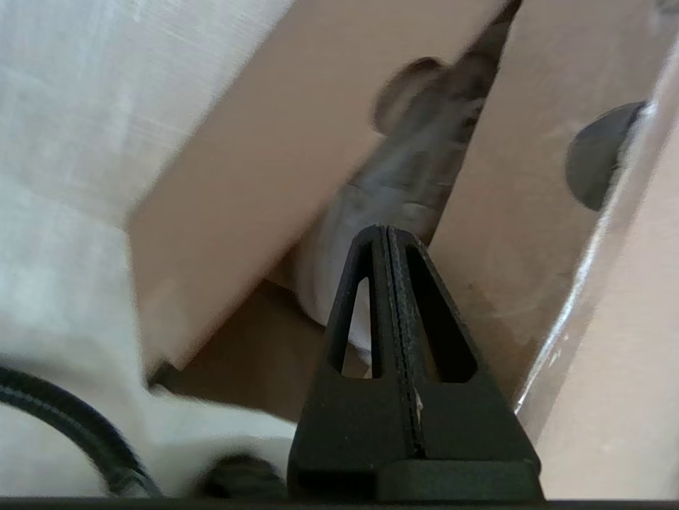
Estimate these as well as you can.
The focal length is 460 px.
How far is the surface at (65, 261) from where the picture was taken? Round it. about 28 centimetres
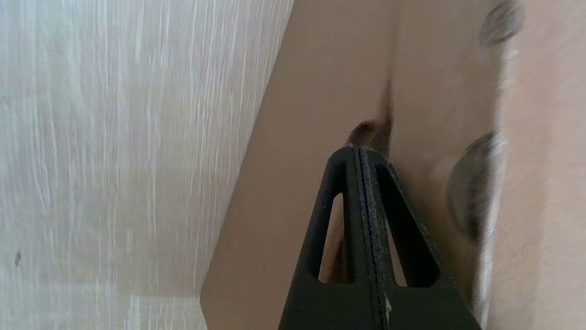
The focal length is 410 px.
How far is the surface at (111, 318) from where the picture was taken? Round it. about 23 centimetres
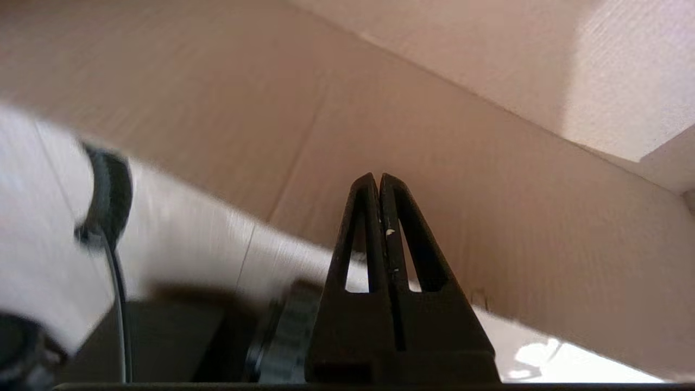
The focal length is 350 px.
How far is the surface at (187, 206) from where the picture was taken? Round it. about 34 centimetres
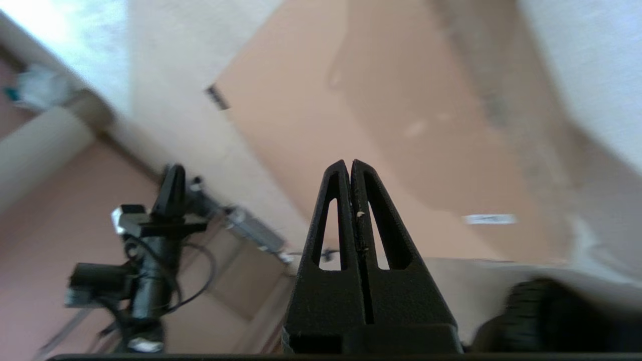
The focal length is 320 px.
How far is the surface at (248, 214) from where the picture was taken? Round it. about 86 centimetres
